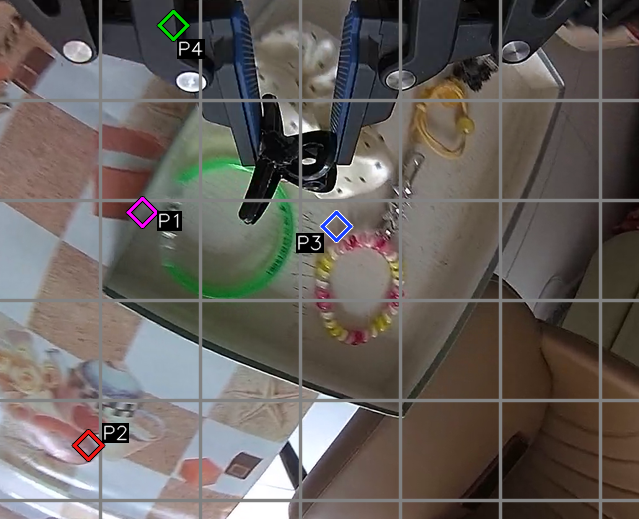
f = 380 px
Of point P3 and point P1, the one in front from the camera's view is point P1.
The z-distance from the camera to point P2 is 21 centimeters.
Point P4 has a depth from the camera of 5 centimeters.
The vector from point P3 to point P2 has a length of 23 centimeters.
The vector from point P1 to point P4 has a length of 14 centimeters.
